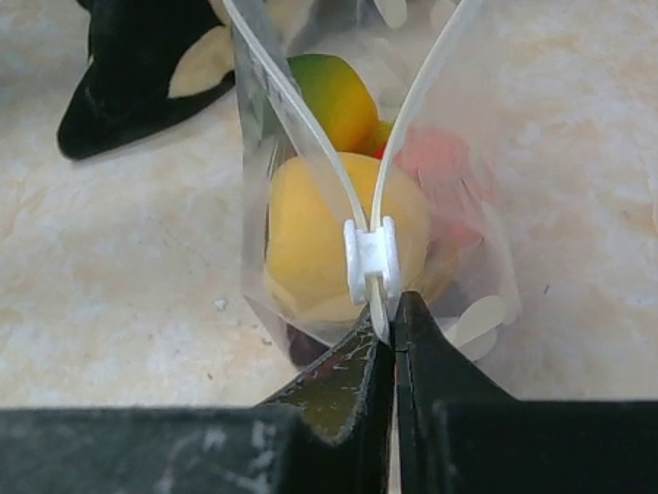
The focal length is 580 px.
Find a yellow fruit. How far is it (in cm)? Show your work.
Location: (335, 94)
Opposite edges: (310, 54), (368, 146)
Size in the image = √((368 - 310)² + (146 - 54)²) = 109 px
Real size ≈ 5.1 cm
Distance = focal length · real size / size in the image = 580 · 5.1 / 109 = 27.1 cm
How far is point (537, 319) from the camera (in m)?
0.35
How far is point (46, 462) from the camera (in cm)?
3.2
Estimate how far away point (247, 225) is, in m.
0.39
